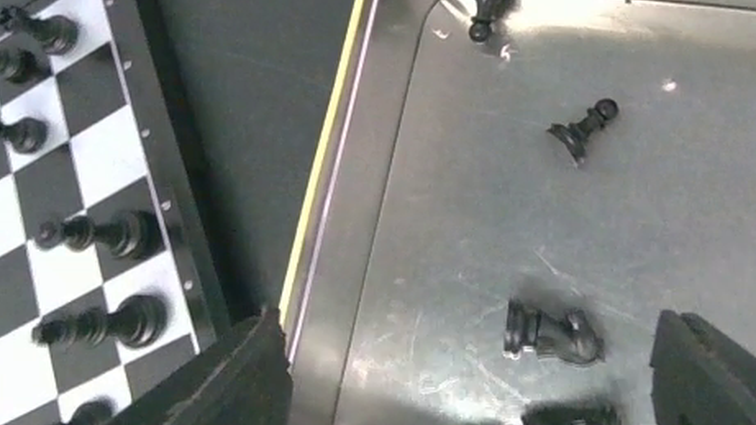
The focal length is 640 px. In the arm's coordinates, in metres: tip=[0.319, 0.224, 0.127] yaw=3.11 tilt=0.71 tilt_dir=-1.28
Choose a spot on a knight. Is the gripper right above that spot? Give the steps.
Knight: pixel (551, 335)
Where the gripper would land: (566, 305)
Offset right in the picture ≈ -0.004 m
Offset up in the picture ≈ -0.008 m
Picture right, in the arm's axes = (cos(yaw), sin(yaw)) = (cos(3.11), sin(3.11)) = (-1.000, 0.032)
Picture up, in the arm's axes = (-sin(yaw), cos(yaw)) = (-0.032, -1.000)
Move = offset right × picture right + offset up × picture up = -0.004 × (-1.000, 0.032) + (-0.008) × (-0.032, -1.000) = (0.004, 0.008) m
Target = tip + move = (0.319, 0.224) + (0.004, 0.008) = (0.323, 0.232) m
Length of the move = √(0.004² + 0.008²) = 0.009 m
Lined up (within 0.02 m)? 0.009 < 0.02, so yes
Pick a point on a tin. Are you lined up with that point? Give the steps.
Tin: pixel (369, 141)
Where the gripper would land: (566, 305)
Offset right in the picture ≈ -0.060 m
Offset up in the picture ≈ 0.052 m
Picture right, in the arm's axes = (cos(yaw), sin(yaw)) = (cos(3.11), sin(3.11)) = (-1.000, 0.032)
Picture up, in the arm's axes = (-sin(yaw), cos(yaw)) = (-0.032, -1.000)
Move = offset right × picture right + offset up × picture up = -0.060 × (-1.000, 0.032) + 0.052 × (-0.032, -1.000) = (0.058, -0.054) m
Target = tip + move = (0.319, 0.224) + (0.058, -0.054) = (0.377, 0.170) m
Length of the move = √(0.058² + (-0.054)²) = 0.079 m
Lined up (within 0.02 m)? 0.079 ≥ 0.02, so no
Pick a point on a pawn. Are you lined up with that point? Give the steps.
Pawn: pixel (584, 132)
Where the gripper would land: (566, 305)
Offset right in the picture ≈ 0.008 m
Offset up in the picture ≈ 0.055 m
Picture right, in the arm's axes = (cos(yaw), sin(yaw)) = (cos(3.11), sin(3.11)) = (-1.000, 0.032)
Picture up, in the arm's axes = (-sin(yaw), cos(yaw)) = (-0.032, -1.000)
Move = offset right × picture right + offset up × picture up = 0.008 × (-1.000, 0.032) + 0.055 × (-0.032, -1.000) = (-0.010, -0.055) m
Target = tip + move = (0.319, 0.224) + (-0.010, -0.055) = (0.309, 0.169) m
Length of the move = √((-0.010)² + (-0.055)²) = 0.056 m
Lined up (within 0.02 m)? 0.056 ≥ 0.02, so no
